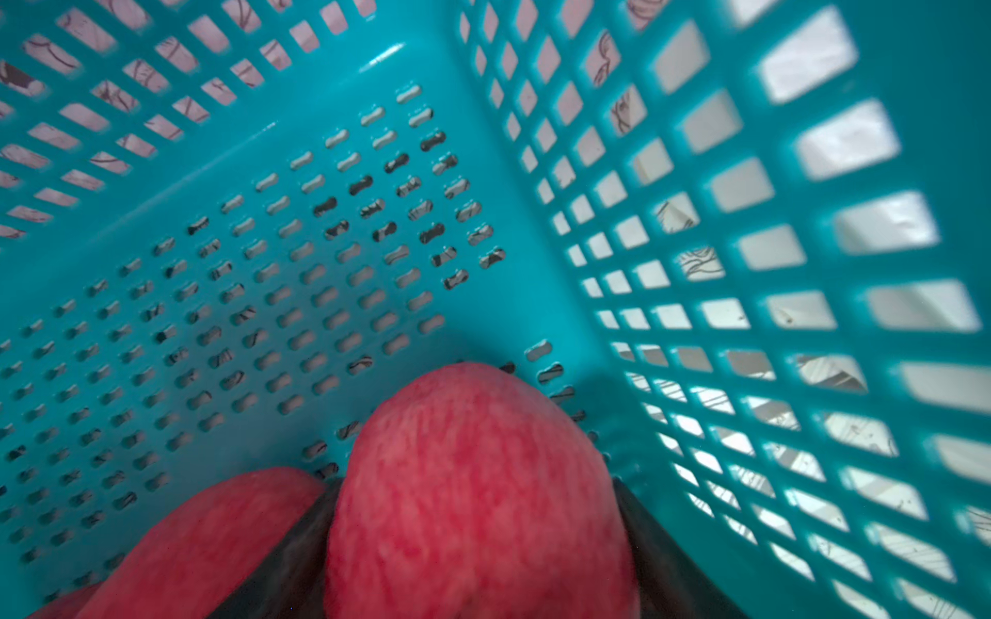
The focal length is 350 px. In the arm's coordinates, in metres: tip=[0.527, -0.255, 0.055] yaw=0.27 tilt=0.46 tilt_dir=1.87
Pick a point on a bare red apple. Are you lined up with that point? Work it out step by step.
Bare red apple: pixel (466, 540)
Where the gripper would land: (480, 448)
Error right in the picture ≈ -0.002 m
Error up in the picture ≈ 0.012 m, after correcting for the viewing angle (in raw pixels, the point is below the landing spot)
Picture right, in the arm's axes = (cos(yaw), sin(yaw)) = (cos(0.27), sin(0.27)) = (0.964, 0.267)
Picture up, in the arm's axes = (-sin(yaw), cos(yaw)) = (-0.267, 0.964)
Move = error right × picture right + error up × picture up = -0.002 × (0.964, 0.267) + 0.012 × (-0.267, 0.964) = (-0.005, 0.011) m
Goal = tip + move = (0.527, -0.255) + (-0.005, 0.011) = (0.522, -0.244) m
Distance to move = √((-0.005)² + 0.011²) = 0.012 m
Lined up (within 0.02 m)? 0.012 < 0.02, so yes
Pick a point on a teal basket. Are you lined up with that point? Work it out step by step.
Teal basket: pixel (301, 108)
Where the gripper would land: (480, 448)
Error right in the picture ≈ -0.064 m
Error up in the picture ≈ 0.116 m
Picture right, in the arm's axes = (cos(yaw), sin(yaw)) = (cos(0.27), sin(0.27)) = (0.964, 0.267)
Picture up, in the arm's axes = (-sin(yaw), cos(yaw)) = (-0.267, 0.964)
Move = error right × picture right + error up × picture up = -0.064 × (0.964, 0.267) + 0.116 × (-0.267, 0.964) = (-0.093, 0.095) m
Goal = tip + move = (0.527, -0.255) + (-0.093, 0.095) = (0.434, -0.160) m
Distance to move = √((-0.093)² + 0.095²) = 0.133 m
Lined up (within 0.02 m)? 0.133 ≥ 0.02, so no
